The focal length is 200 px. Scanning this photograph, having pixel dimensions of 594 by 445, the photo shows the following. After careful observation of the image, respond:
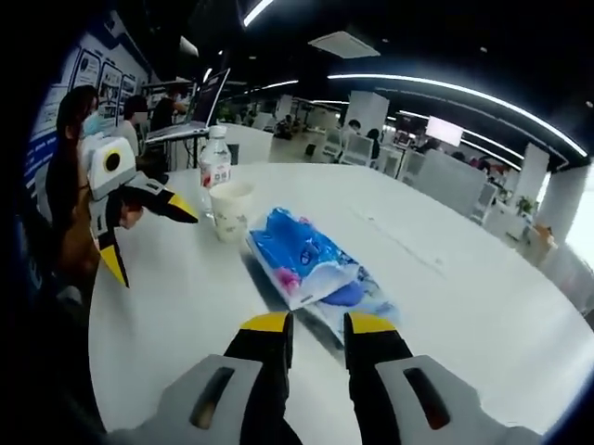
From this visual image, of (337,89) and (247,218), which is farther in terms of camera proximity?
(337,89)

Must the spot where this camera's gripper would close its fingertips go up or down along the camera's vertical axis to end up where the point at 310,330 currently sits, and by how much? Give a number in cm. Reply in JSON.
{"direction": "down", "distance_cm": 6.3}

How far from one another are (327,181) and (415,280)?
477 mm

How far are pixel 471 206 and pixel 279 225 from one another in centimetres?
119.4

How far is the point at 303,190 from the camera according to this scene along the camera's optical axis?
1.867 feet

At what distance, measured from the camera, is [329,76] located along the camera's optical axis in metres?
4.006

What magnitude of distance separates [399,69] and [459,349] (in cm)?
452.2

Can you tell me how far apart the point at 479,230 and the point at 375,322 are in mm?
839

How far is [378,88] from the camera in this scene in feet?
13.175

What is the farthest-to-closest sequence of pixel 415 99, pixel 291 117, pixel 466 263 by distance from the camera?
1. pixel 291 117
2. pixel 415 99
3. pixel 466 263

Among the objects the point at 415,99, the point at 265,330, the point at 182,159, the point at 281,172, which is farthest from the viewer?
the point at 415,99

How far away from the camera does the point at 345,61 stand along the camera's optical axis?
10.346 feet

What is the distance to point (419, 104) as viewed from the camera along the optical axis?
12.579 ft

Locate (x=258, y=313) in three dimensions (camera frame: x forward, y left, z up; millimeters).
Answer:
(207, 66, -102)

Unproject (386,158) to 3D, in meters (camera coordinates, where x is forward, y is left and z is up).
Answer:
(3.496, -1.374, 1.308)

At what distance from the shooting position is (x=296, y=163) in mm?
840

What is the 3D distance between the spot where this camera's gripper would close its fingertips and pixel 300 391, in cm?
10.3

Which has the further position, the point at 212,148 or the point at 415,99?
the point at 415,99

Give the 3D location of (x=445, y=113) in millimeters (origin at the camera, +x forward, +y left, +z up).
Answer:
(3541, -3270, 2838)

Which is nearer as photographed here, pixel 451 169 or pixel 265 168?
pixel 265 168

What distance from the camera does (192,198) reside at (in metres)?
0.410

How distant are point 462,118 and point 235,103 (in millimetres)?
6176

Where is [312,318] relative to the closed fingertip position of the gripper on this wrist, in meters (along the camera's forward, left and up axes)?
(0.089, 0.015, -0.054)

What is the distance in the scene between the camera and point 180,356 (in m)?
0.131

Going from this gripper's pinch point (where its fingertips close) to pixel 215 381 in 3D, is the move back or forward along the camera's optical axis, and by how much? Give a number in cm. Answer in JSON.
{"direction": "back", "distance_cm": 8.5}

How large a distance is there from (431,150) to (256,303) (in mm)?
1404

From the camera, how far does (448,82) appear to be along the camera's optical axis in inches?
90.77
